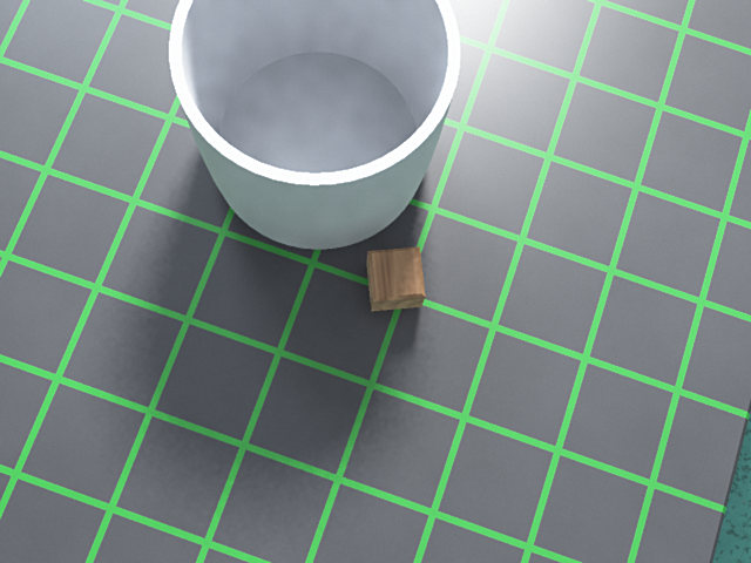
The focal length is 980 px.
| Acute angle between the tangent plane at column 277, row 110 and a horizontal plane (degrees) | 0 |
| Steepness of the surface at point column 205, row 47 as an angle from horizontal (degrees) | 89 |
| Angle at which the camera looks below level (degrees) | 76 |
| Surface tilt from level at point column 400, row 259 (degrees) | 0 |
